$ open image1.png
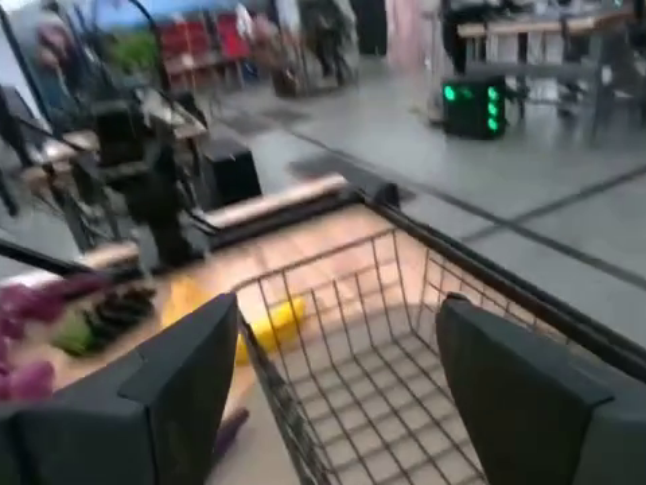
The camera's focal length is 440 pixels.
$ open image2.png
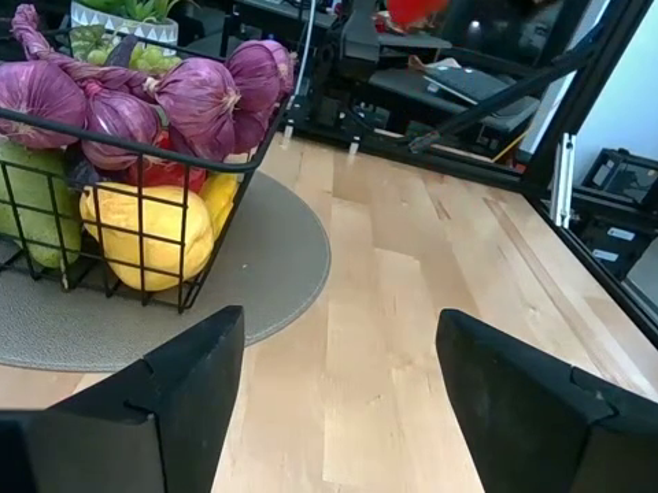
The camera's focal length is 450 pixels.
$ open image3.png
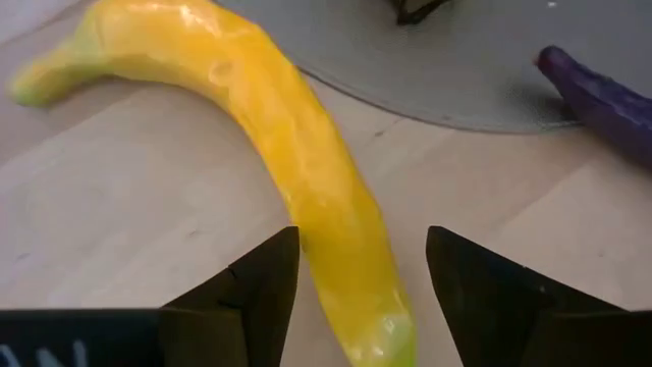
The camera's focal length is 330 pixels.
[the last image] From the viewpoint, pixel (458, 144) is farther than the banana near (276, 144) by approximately 4.2cm.
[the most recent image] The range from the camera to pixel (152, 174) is 13.8cm.
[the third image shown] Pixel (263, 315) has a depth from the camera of 7.1cm.
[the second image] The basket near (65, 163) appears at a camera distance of 27.6cm.
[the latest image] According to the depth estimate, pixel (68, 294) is 12.5cm from the camera.
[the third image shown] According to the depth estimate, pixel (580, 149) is 17.2cm from the camera.
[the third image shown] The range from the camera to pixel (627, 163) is 17.4cm.
